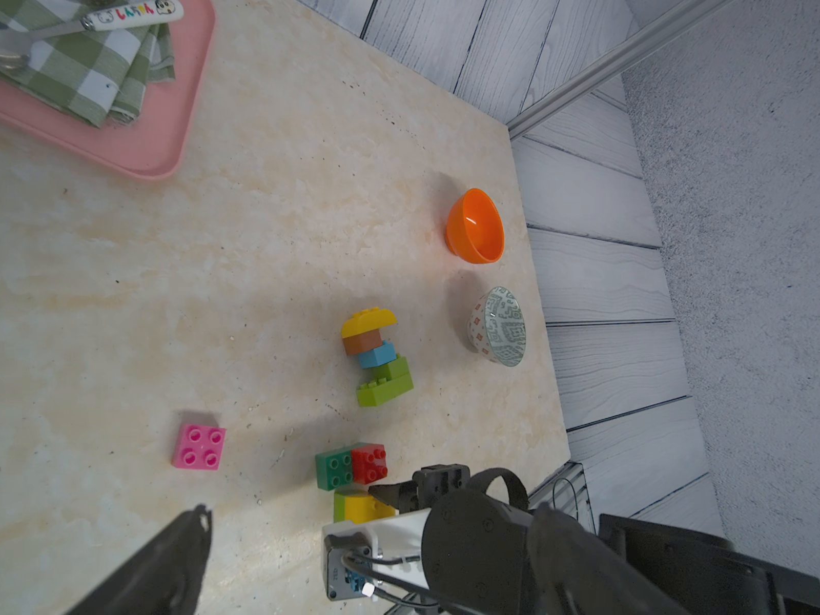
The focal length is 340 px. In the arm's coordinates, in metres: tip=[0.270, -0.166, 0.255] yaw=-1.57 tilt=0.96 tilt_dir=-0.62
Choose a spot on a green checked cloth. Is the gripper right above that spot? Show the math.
Green checked cloth: pixel (88, 71)
Where the gripper would land: (175, 458)
Error right in the picture ≈ -0.095 m
Error up in the picture ≈ 0.271 m
Picture right, in the arm's axes = (cos(yaw), sin(yaw)) = (cos(-1.57), sin(-1.57)) = (0.001, -1.000)
Picture up, in the arm's axes = (-sin(yaw), cos(yaw)) = (1.000, 0.001)
Move = error right * picture right + error up * picture up = -0.095 * (0.001, -1.000) + 0.271 * (1.000, 0.001) = (0.271, 0.095) m
New position = tip + move = (0.270, -0.166) + (0.271, 0.095) = (0.541, -0.071) m
Length of the move = sqrt(0.271^2 + 0.095^2) = 0.287 m
Lined up (within 0.02 m)? 0.287 >= 0.02, so no
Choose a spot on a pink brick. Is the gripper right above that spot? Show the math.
Pink brick: pixel (201, 441)
Where the gripper would land: (175, 458)
Error right in the picture ≈ 0.017 m
Error up in the picture ≈ 0.012 m
Picture right, in the arm's axes = (cos(yaw), sin(yaw)) = (cos(-1.57), sin(-1.57)) = (0.001, -1.000)
Picture up, in the arm's axes = (-sin(yaw), cos(yaw)) = (1.000, 0.001)
Move = error right * picture right + error up * picture up = 0.017 * (0.001, -1.000) + 0.012 * (1.000, 0.001) = (0.012, -0.017) m
New position = tip + move = (0.270, -0.166) + (0.012, -0.017) = (0.282, -0.183) m
Length of the move = sqrt(0.012^2 + (-0.017)^2) = 0.021 m
Lined up (within 0.02 m)? 0.021 >= 0.02, so no
